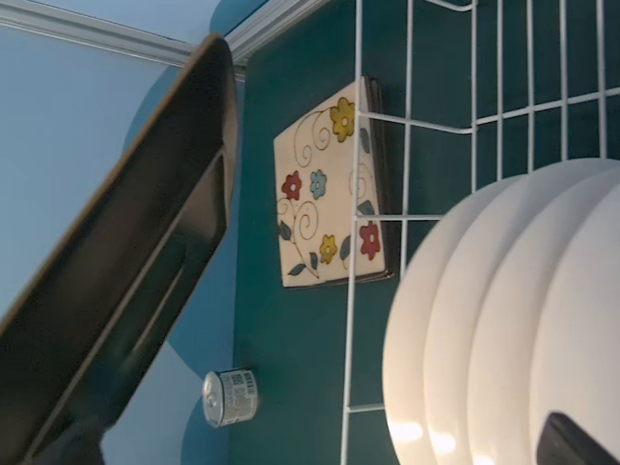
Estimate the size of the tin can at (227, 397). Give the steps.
Real size ≈ 8.9 cm
Edge pixels: (202, 400), (257, 395)
Size in the image = √((257 − 202)² + (400 − 395)²) = 55 px
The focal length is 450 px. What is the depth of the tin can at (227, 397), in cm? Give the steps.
Distance = focal length × real size / size in the image = 450 × 8.9 / 55 = 72.8 cm
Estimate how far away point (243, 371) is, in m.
0.721
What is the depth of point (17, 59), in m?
0.699
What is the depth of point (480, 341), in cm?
18.8
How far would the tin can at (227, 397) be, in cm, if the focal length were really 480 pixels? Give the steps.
Distance = focal length × real size / size in the image = 480 × 8.9 / 55 = 77.7 cm
